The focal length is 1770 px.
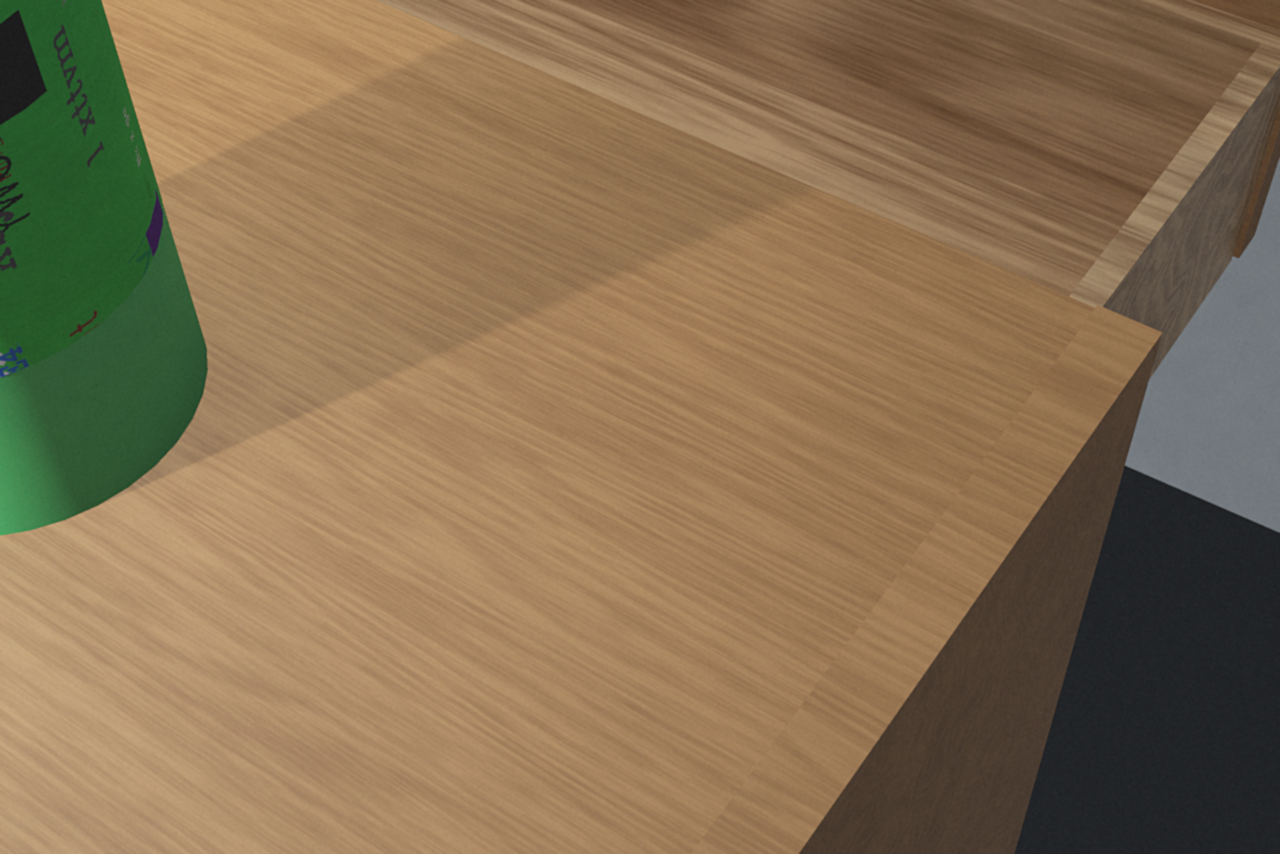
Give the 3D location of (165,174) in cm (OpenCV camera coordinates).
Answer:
(-10.7, -5.7, 39.9)

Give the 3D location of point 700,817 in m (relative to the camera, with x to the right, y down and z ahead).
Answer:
(0.010, 0.064, 0.289)

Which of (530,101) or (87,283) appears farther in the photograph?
(530,101)

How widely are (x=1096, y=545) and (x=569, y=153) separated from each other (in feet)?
0.493

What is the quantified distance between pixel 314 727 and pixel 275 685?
0.038 feet

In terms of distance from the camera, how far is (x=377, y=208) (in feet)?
1.277

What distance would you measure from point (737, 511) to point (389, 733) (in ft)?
0.253

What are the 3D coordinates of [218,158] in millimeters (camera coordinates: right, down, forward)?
(-96, -61, 402)

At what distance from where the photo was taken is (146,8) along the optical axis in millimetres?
440

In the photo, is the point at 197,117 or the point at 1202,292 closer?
the point at 197,117

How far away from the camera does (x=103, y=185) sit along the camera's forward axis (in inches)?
11.81

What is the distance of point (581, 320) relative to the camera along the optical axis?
1.198 ft

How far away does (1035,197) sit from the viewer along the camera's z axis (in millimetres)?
557

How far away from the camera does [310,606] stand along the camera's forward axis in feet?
1.048

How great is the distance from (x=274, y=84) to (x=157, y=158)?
35 millimetres

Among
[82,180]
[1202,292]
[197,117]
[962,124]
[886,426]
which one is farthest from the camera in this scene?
[962,124]

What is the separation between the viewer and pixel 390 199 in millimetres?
391

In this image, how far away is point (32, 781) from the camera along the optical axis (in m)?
0.297

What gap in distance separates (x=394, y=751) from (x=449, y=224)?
13.1 cm

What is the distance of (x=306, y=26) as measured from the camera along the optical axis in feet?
1.424

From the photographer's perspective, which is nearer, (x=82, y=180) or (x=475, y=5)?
(x=82, y=180)

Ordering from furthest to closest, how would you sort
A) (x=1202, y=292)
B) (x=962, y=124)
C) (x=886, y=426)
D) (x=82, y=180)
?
(x=962, y=124) > (x=1202, y=292) > (x=886, y=426) > (x=82, y=180)

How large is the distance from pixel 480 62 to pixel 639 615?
16.6cm
